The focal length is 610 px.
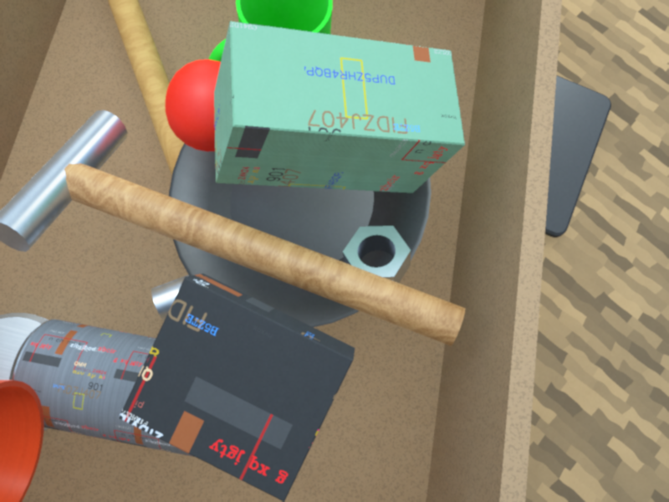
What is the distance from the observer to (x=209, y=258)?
1.475 ft

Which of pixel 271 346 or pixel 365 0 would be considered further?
pixel 365 0

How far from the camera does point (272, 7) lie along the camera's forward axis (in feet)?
1.660

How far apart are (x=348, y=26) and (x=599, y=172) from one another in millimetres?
258

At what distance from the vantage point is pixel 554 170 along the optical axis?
51.5 centimetres

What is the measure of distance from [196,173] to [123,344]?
0.494 feet

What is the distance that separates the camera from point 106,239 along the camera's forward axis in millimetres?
484

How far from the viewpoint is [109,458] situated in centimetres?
43.7

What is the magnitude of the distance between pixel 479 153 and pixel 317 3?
0.178 metres

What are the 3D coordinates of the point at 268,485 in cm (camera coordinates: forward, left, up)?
(31.0, 3.4, -12.0)

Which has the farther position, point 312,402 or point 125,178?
point 125,178

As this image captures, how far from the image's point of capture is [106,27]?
54.0 cm

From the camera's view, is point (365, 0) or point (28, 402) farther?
point (365, 0)

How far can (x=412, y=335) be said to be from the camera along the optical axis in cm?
47.4

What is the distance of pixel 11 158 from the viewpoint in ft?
1.640

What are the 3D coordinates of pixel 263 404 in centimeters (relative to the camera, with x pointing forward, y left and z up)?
(31.0, 3.7, -7.9)

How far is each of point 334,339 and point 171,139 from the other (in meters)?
0.240
